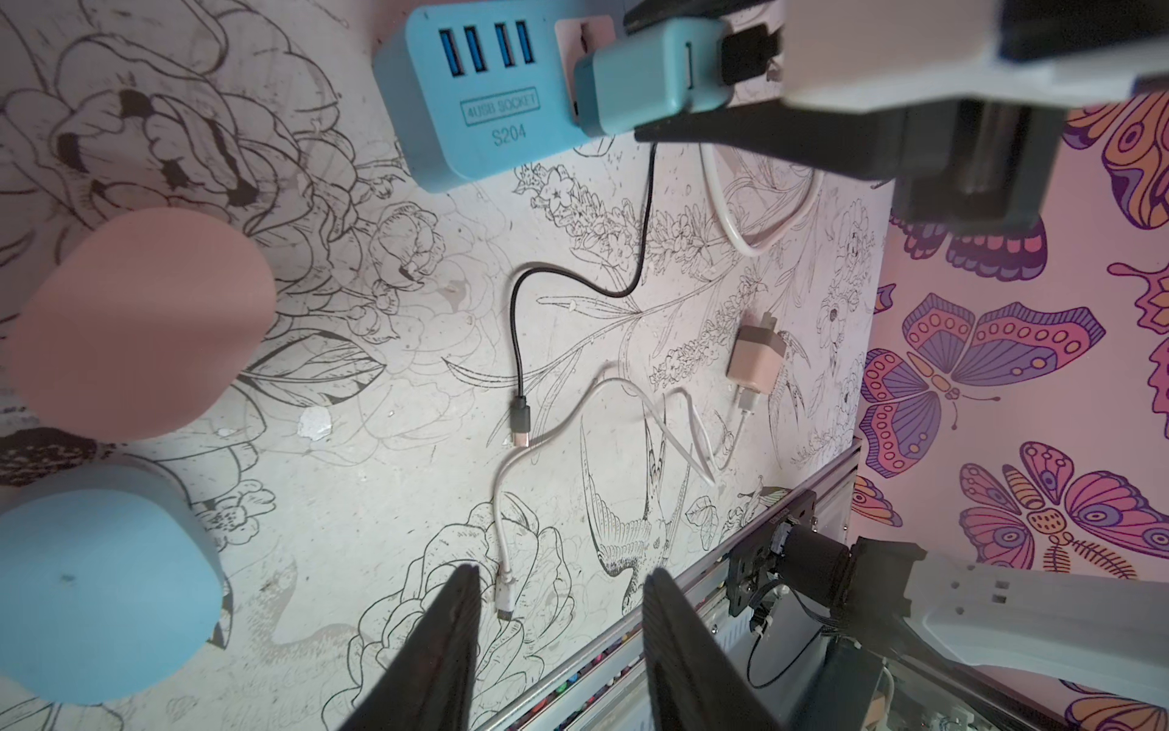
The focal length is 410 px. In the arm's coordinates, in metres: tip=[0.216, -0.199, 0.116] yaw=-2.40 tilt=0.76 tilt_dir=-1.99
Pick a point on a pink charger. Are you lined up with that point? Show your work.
Pink charger: pixel (140, 328)
Going straight down, the gripper lands at: (401, 448)
Gap right in the image ~ -0.069 m
Gap up in the image ~ 0.056 m
Image right, in the arm's axes = (cos(yaw), sin(yaw)) = (cos(-2.40), sin(-2.40)) = (-0.737, -0.675)
Image up, in the arm's axes = (-sin(yaw), cos(yaw)) = (0.675, -0.737)
Move = gap right * image right + gap up * image up = -0.069 * (-0.737, -0.675) + 0.056 * (0.675, -0.737) = (0.089, 0.005) m
New position = tip + move = (0.216, -0.199) + (0.089, 0.005) = (0.305, -0.194) m
Length of the move = sqrt(0.089**2 + 0.005**2) = 0.089 m
Lined up (within 0.02 m)? 0.089 >= 0.02, so no
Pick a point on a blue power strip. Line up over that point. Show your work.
Blue power strip: pixel (469, 72)
Going straight down, the gripper lands at: (401, 448)
Gap right in the image ~ 0.020 m
Gap up in the image ~ 0.130 m
Image right, in the arm's axes = (cos(yaw), sin(yaw)) = (cos(-2.40), sin(-2.40)) = (-0.737, -0.675)
Image up, in the arm's axes = (-sin(yaw), cos(yaw)) = (0.675, -0.737)
Move = gap right * image right + gap up * image up = 0.020 * (-0.737, -0.675) + 0.130 * (0.675, -0.737) = (0.073, -0.109) m
New position = tip + move = (0.216, -0.199) + (0.073, -0.109) = (0.289, -0.308) m
Length of the move = sqrt(0.073**2 + (-0.109)**2) = 0.131 m
Lined up before moving (within 0.02 m)? 0.131 >= 0.02, so no
